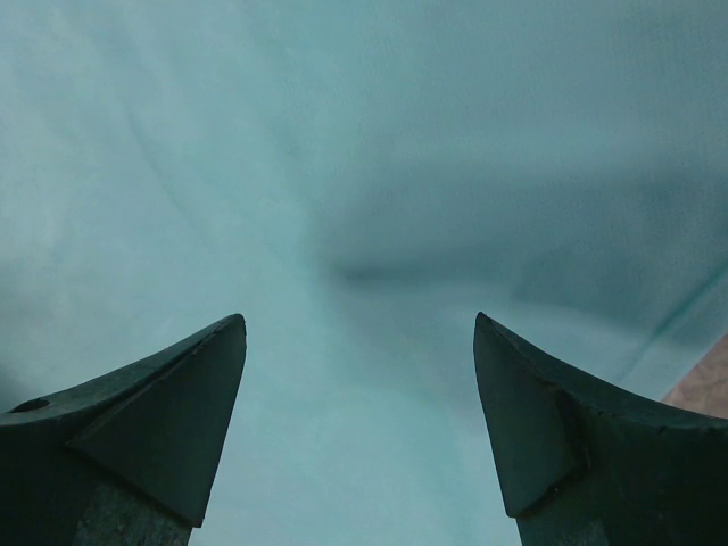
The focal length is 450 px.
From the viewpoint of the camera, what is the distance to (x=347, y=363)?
198 mm

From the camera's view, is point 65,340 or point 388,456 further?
point 65,340

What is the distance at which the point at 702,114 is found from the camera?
0.130 meters

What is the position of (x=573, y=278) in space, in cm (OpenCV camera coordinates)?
(7.1, 0.3, 15.8)

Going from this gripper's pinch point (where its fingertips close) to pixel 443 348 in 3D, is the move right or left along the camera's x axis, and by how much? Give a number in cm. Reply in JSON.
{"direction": "right", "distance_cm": 3.4}

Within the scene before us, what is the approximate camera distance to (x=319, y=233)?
0.582 ft

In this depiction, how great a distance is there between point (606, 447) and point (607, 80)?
115mm

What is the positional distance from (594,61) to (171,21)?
0.476 ft

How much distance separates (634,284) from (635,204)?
2.9cm

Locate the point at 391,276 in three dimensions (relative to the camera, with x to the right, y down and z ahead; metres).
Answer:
(0.008, 0.002, 0.176)

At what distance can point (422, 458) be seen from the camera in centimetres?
20.7

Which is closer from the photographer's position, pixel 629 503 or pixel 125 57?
pixel 629 503

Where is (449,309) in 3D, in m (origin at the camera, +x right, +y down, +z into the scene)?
(0.030, 0.015, 0.175)

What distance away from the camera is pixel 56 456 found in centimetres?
6.2

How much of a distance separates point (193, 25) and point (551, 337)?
17.4cm

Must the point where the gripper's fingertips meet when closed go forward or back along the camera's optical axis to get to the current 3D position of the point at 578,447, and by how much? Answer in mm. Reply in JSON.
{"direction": "back", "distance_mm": 78}

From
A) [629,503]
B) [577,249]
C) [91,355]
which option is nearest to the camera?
[629,503]

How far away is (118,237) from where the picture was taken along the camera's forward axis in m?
0.204

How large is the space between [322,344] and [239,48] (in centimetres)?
12.1

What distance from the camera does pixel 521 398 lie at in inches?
3.90

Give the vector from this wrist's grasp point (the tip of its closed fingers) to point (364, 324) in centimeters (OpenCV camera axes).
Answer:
(0.2, 0.4, 3.8)

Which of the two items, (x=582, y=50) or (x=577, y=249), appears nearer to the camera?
(x=582, y=50)

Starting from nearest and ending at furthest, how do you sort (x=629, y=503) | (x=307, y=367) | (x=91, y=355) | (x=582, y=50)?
(x=629, y=503), (x=582, y=50), (x=307, y=367), (x=91, y=355)

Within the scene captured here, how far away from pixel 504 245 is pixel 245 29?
119 mm

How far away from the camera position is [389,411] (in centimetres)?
20.2

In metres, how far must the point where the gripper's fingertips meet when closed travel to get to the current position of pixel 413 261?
0.038

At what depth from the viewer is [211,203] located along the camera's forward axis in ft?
0.607
